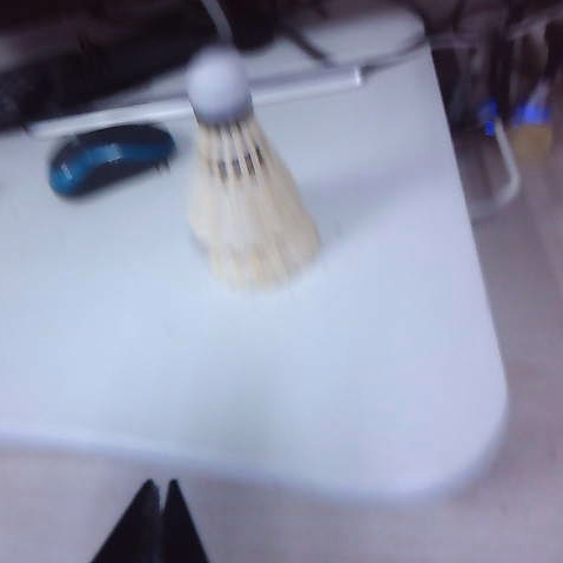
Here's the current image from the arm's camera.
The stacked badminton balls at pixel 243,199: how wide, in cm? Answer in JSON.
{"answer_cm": 4.5}
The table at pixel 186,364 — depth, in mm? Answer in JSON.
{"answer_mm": 251}
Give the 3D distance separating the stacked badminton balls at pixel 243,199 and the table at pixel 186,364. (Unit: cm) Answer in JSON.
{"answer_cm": 8.2}
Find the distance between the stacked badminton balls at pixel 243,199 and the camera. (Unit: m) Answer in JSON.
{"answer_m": 0.247}
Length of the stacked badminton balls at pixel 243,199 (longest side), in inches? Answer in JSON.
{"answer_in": 4.2}
